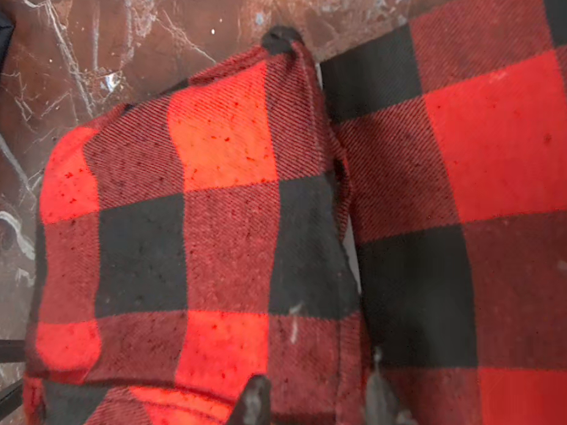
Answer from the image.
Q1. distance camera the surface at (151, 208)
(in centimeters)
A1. around 16.3 cm

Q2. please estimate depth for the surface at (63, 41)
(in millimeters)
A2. around 257 mm

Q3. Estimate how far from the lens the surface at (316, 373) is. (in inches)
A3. around 5.1 in

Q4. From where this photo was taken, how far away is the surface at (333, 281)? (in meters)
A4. around 0.127 m

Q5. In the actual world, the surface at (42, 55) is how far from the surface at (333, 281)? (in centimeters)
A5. around 25.2 cm

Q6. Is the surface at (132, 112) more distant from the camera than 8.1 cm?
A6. yes

